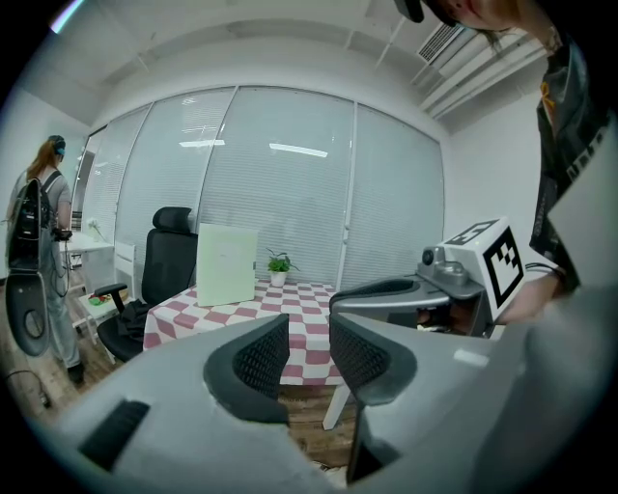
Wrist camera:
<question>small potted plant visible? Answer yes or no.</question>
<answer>yes</answer>
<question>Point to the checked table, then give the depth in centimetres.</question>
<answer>(300, 319), 52.6 cm</answer>
